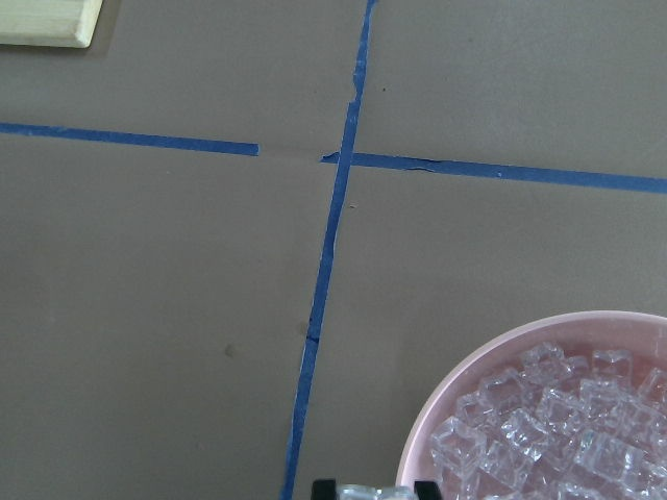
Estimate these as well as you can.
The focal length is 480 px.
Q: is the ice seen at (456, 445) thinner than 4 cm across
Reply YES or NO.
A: YES
